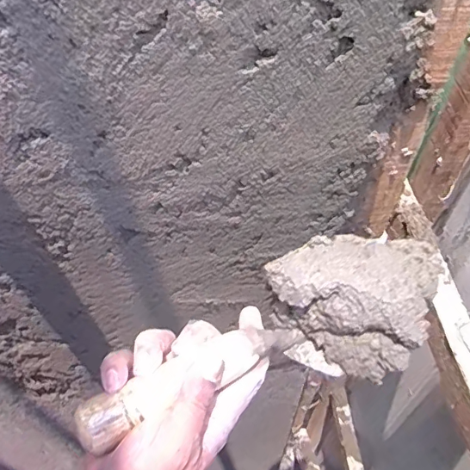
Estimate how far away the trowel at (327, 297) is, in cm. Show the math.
Edge pixels: (77, 409), (426, 318)
Real size ≈ 25.4 cm
Apparent size = sqrt((426 - 77)^2 + (409 - 318)^2) = 361 px
Focal length ≈ 480 px
Depth = focal length * real size / apparent size = 480 * 25.4 / 361 = 33.8 cm
